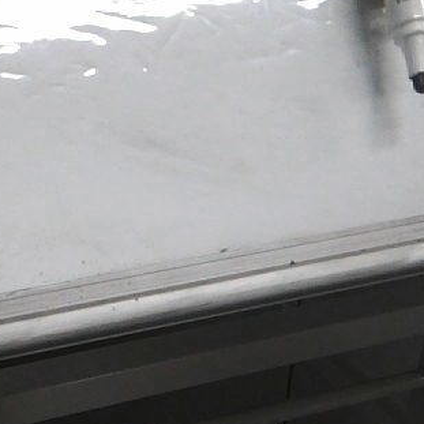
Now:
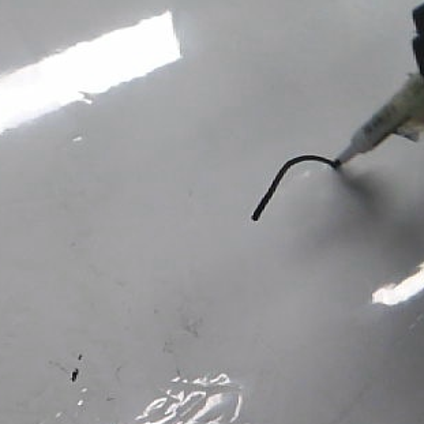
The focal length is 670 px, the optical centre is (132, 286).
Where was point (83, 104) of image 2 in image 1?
out of view
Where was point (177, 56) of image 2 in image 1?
out of view
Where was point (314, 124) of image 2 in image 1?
out of view
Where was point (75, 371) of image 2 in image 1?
out of view
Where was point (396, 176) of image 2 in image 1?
out of view
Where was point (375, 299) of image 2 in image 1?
out of view
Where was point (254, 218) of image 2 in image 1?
out of view
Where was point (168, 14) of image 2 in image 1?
out of view
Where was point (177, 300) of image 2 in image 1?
out of view
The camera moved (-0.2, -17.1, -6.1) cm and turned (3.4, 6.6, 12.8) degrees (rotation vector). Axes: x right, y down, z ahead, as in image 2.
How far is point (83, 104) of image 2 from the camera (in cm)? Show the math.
In image 1: out of view, so can't triangulate
Depth ≈ 36.2 cm
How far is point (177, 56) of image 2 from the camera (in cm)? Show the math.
In image 1: out of view, so can't triangulate
Depth ≈ 38.3 cm
